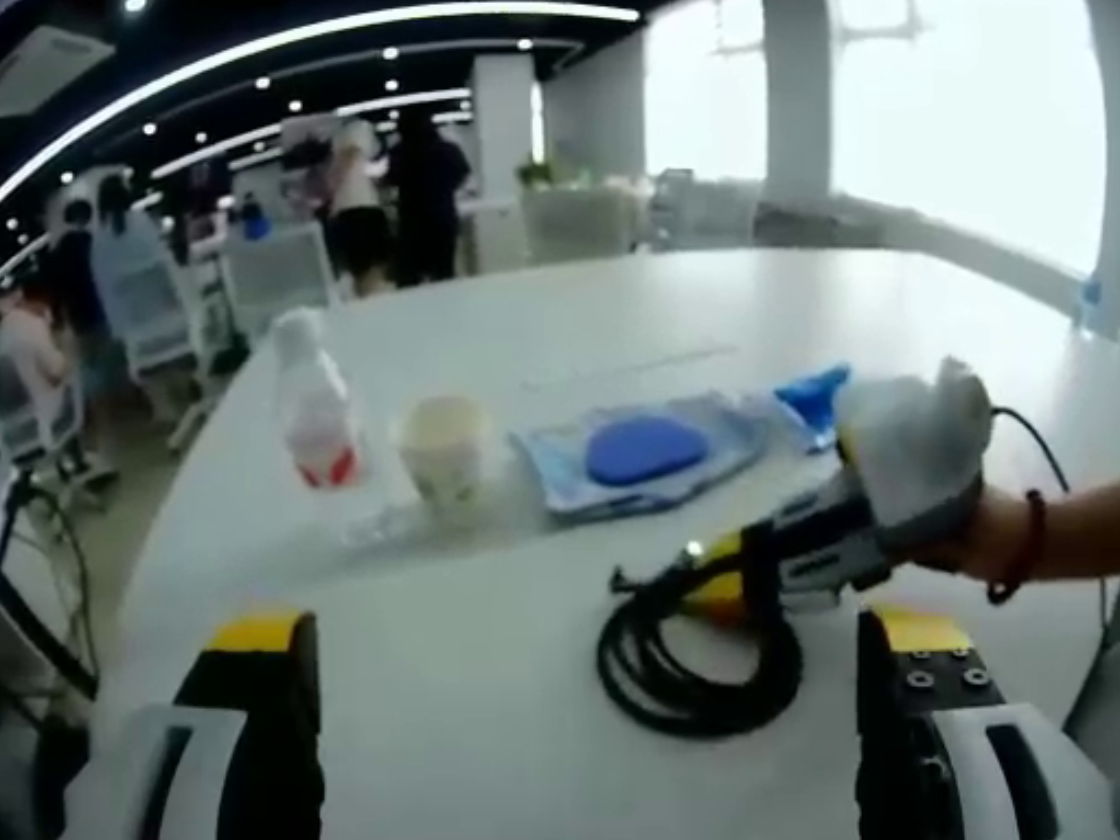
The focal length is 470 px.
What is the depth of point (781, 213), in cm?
237.0
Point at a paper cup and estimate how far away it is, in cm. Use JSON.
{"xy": [441, 441], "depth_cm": 29.3}
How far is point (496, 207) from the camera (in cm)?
269.3
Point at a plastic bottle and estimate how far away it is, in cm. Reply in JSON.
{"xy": [314, 400], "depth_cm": 25.2}
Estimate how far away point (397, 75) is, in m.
4.386
